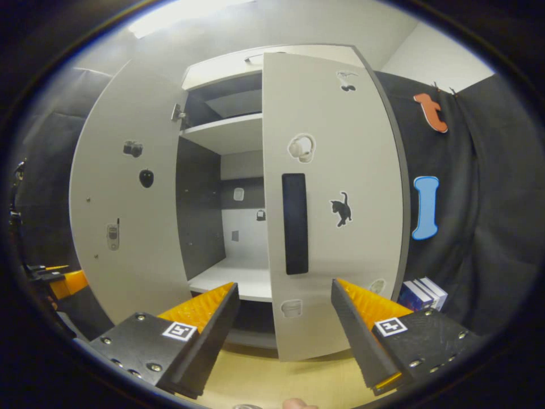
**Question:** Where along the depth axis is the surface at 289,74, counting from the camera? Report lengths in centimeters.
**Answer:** I'd say 30.8 centimeters.

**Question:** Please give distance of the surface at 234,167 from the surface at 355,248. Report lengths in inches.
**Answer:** 20.9 inches or so.

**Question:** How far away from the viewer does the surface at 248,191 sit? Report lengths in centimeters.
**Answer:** I'd estimate 65.6 centimeters.

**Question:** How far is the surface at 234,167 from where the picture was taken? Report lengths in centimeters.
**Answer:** The surface at 234,167 sits about 66.4 centimeters away.

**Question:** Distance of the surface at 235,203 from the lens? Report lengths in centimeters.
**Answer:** The camera is 66.8 centimeters from the surface at 235,203.

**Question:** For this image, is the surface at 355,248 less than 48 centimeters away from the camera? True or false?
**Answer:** True.

